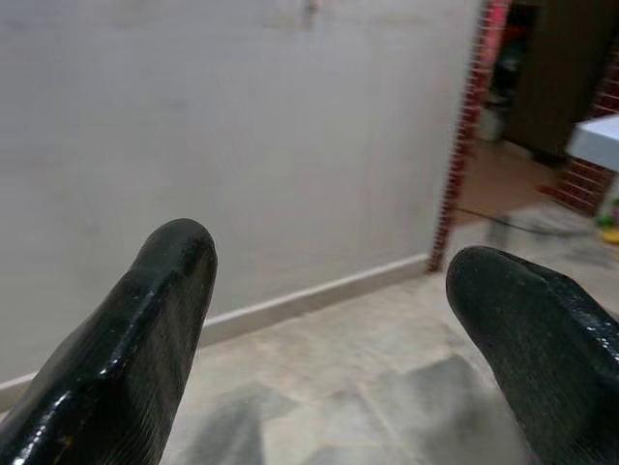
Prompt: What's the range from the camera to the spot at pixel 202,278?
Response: 3.6 inches

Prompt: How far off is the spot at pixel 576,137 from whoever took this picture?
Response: 22.8 inches

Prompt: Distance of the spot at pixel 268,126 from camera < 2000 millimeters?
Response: Yes

